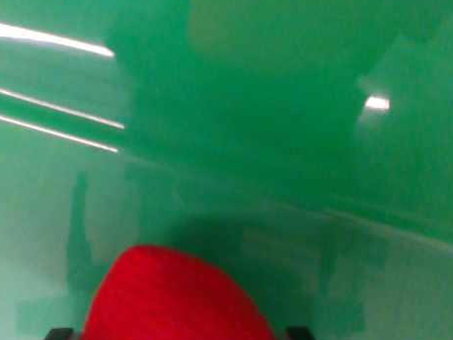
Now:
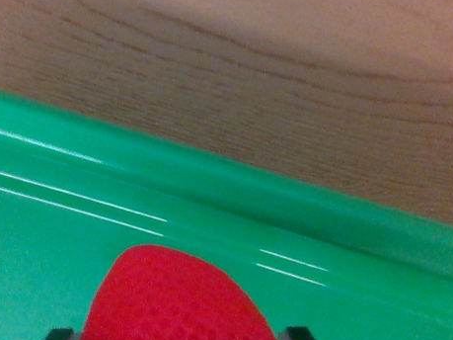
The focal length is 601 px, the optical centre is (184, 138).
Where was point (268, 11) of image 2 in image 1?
out of view
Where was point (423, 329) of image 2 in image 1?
out of view
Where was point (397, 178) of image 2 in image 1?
out of view
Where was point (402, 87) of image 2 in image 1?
out of view
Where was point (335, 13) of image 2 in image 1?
out of view
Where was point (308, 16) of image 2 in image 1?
out of view
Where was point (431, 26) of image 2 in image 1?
out of view
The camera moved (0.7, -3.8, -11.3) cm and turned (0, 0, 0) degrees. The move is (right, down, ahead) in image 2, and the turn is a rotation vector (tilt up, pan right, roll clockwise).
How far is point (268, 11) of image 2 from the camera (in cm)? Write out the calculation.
Match in image 1: out of view, so can't triangulate
Depth by eye ≈ 28.5 cm
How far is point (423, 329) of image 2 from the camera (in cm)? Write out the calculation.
Match in image 1: out of view, so can't triangulate
Depth by eye ≈ 27.1 cm
